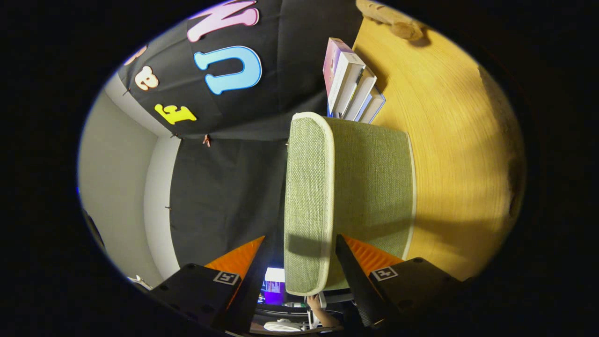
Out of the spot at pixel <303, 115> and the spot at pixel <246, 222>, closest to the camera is the spot at pixel <303, 115>.
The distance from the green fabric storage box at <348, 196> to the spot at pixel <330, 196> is 1.8 inches.
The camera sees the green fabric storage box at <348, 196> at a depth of 6.6 inches.
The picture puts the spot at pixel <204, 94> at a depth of 23.4 inches.
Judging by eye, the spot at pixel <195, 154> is 44.2 inches from the camera.
